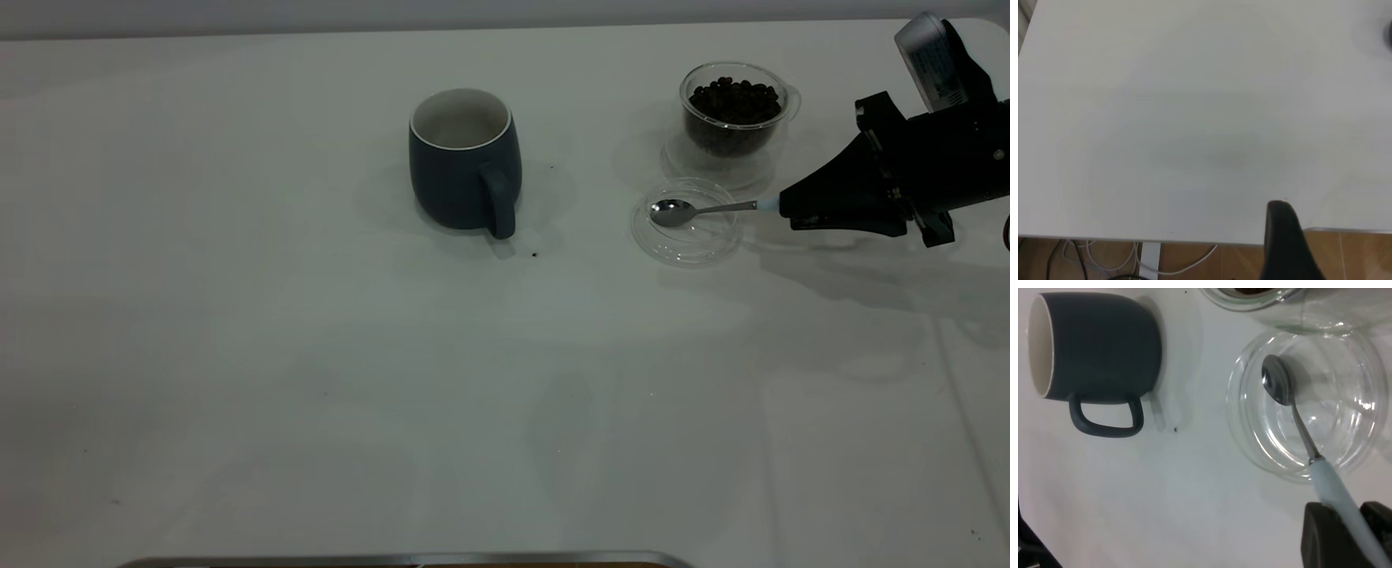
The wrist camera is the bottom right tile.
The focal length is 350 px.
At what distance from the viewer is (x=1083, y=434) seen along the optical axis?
18.64 inches

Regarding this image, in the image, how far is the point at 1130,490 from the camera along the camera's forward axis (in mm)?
380

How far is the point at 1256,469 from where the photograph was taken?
0.232m

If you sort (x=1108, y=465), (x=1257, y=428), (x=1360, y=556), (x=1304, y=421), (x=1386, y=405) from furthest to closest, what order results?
(x=1108, y=465)
(x=1257, y=428)
(x=1304, y=421)
(x=1386, y=405)
(x=1360, y=556)

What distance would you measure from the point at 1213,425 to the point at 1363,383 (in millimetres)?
114

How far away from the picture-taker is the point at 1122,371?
282 millimetres

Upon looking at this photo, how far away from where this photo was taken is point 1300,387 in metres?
0.197

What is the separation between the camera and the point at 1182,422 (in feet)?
0.962

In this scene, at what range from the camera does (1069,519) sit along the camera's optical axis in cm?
55.2

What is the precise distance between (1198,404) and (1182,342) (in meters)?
0.053

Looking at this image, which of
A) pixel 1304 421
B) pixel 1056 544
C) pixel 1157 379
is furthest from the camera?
pixel 1056 544

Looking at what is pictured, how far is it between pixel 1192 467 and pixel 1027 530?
6.633 feet

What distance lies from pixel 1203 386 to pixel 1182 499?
0.100 m

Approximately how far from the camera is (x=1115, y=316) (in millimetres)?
278

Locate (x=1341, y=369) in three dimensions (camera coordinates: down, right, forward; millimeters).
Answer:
(-31, 70, 180)

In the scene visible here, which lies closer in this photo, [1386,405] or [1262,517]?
[1386,405]

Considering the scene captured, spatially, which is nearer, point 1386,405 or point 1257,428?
point 1386,405

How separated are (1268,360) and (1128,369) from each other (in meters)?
0.124

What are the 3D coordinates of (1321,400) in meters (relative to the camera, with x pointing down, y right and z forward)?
(-0.016, 0.063, 0.190)

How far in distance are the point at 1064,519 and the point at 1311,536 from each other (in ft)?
1.769

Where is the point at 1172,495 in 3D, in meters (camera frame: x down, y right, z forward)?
(0.057, -0.026, 0.314)

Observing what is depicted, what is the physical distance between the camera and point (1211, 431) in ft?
0.867

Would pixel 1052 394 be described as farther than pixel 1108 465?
No
